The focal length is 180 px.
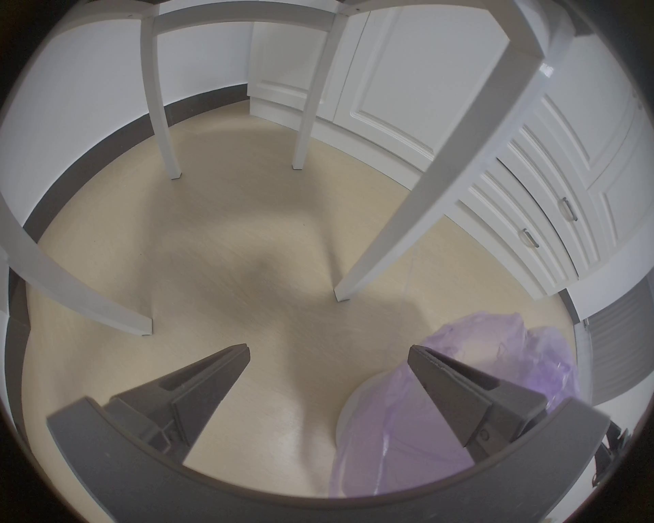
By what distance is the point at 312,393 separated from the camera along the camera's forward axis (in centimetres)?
22.0

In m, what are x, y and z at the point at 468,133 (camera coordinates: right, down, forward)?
(0.084, -0.077, 0.072)

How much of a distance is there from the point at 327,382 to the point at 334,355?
0.139ft

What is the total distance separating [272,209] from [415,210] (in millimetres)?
310

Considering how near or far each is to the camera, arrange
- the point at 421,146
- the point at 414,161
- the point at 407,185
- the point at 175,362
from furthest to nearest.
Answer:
the point at 407,185, the point at 414,161, the point at 421,146, the point at 175,362

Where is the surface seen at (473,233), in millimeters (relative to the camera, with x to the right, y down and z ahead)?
(553, -109, 543)

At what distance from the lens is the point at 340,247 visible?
1.180 ft

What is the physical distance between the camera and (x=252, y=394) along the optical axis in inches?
7.81

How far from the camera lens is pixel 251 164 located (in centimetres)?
42.0

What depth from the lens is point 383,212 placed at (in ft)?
1.502

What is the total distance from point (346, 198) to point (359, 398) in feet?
1.420

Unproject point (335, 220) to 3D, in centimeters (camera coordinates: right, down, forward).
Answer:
(2.1, -9.5, 39.4)

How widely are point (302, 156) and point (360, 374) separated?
0.502 metres

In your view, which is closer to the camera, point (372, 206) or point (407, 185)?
point (372, 206)

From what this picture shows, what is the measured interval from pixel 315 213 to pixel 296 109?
1.512ft

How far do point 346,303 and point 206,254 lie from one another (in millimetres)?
264

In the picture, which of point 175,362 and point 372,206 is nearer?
point 175,362

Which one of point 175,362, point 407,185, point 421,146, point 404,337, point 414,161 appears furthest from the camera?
point 407,185

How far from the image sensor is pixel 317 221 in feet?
1.241

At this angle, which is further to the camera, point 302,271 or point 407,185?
point 407,185

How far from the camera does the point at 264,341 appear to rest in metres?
0.240

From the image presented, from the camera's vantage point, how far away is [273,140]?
0.508 meters

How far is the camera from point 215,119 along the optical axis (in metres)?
0.521
